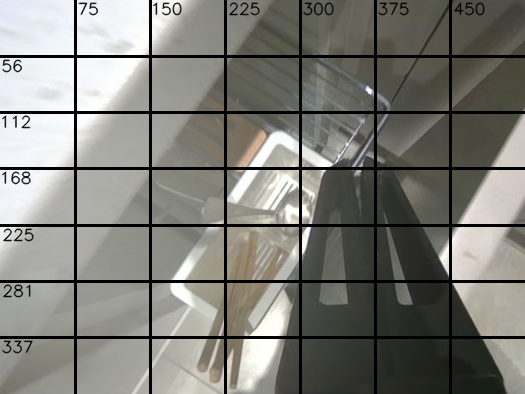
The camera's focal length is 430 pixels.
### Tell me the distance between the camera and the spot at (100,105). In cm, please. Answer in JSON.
{"answer_cm": 12.7}

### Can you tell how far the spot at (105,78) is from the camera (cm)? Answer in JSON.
{"answer_cm": 12.8}

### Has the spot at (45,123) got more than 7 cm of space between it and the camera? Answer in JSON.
{"answer": true}

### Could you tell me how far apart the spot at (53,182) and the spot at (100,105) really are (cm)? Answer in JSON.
{"answer_cm": 2.5}

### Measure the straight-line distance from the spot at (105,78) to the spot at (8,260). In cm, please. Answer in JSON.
{"answer_cm": 5.7}

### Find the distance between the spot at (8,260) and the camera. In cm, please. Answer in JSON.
{"answer_cm": 12.9}

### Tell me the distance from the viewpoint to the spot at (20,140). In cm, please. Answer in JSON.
{"answer_cm": 12.9}

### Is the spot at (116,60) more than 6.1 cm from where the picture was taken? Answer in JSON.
{"answer": true}

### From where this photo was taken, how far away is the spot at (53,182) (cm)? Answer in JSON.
{"answer_cm": 12.8}

